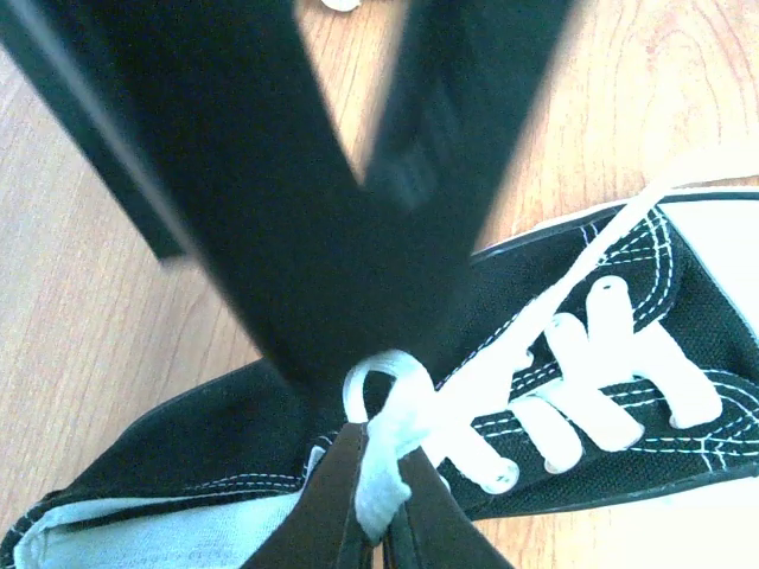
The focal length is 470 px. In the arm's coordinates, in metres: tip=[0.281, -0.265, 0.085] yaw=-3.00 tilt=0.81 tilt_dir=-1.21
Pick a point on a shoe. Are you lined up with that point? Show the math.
Shoe: pixel (620, 323)
Spot straight below the gripper: (378, 454)
Error right in the picture ≈ 0.058 m
Error up in the picture ≈ 0.032 m
Picture right, in the arm's axes = (cos(yaw), sin(yaw)) = (cos(-3.00), sin(-3.00)) = (-0.990, -0.141)
Picture up, in the arm's axes = (-sin(yaw), cos(yaw)) = (0.141, -0.990)
Move = error right * picture right + error up * picture up = 0.058 * (-0.990, -0.141) + 0.032 * (0.141, -0.990) = (-0.053, -0.040) m
New position = tip + move = (0.281, -0.265) + (-0.053, -0.040) = (0.228, -0.305) m
Length of the move = sqrt((-0.053)^2 + (-0.040)^2) = 0.066 m
Lined up (within 0.02 m)? 0.066 >= 0.02, so no
